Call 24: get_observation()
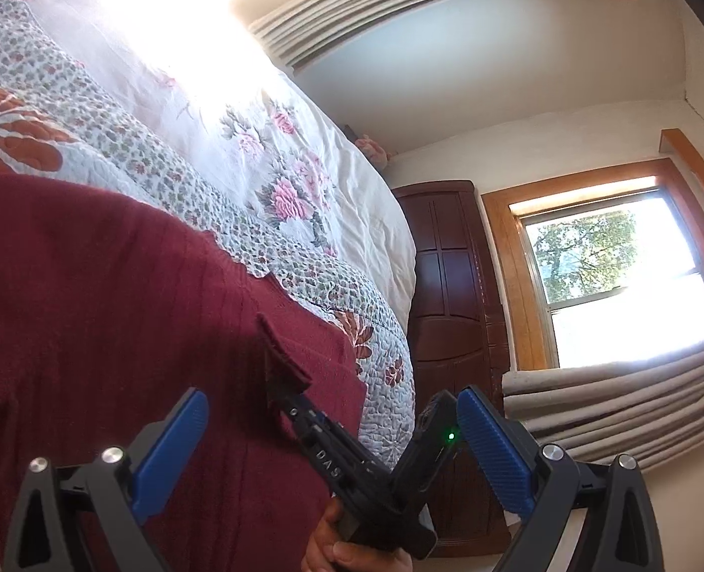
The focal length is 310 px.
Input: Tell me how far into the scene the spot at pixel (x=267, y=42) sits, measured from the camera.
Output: 110.5 cm
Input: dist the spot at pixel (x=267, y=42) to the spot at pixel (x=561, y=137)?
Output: 168.3 cm
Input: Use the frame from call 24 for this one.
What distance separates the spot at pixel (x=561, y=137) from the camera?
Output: 136.6 cm
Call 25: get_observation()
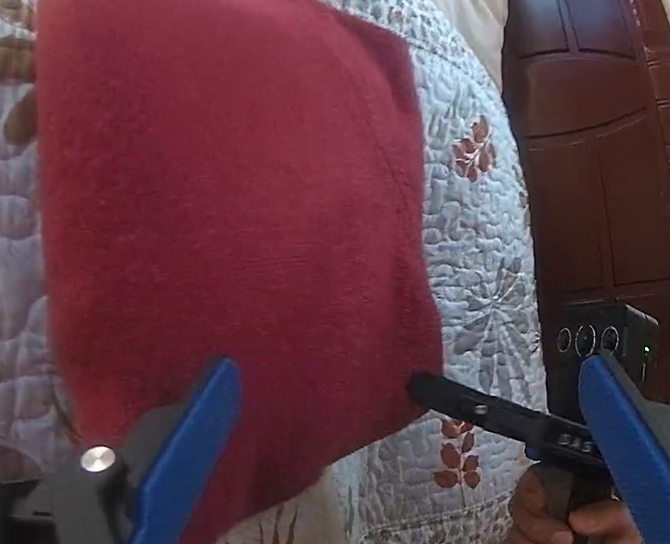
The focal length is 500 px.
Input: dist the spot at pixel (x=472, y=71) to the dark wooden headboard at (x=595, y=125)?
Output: 52.9 cm
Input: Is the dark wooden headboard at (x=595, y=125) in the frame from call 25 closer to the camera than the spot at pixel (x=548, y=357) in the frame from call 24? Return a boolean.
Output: true
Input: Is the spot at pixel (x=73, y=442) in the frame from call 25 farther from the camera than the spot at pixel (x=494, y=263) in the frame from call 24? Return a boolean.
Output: false
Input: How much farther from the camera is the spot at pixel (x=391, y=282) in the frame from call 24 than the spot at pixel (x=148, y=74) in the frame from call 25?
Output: 90.6 cm
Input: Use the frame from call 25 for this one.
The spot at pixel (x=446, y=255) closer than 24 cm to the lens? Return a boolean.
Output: false
